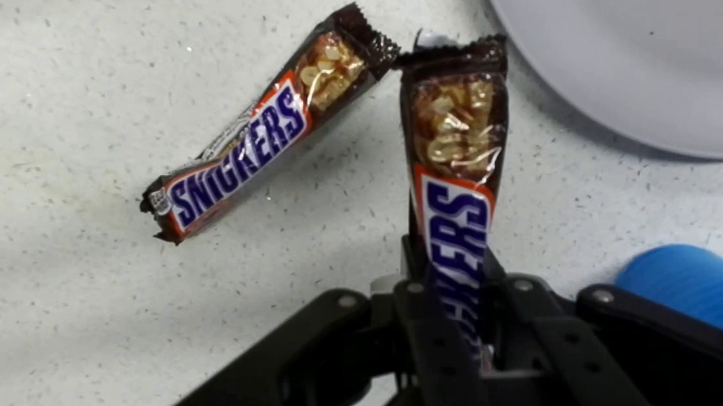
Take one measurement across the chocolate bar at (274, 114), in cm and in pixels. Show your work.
Physical size ≈ 12.4 cm
Opposite edges: (154, 216), (374, 30)
Size in pixels = √((374 − 154)² + (216 − 30)²) = 288 px
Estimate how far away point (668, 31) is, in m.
0.201
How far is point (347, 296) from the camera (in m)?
0.123
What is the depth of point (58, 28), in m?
0.208
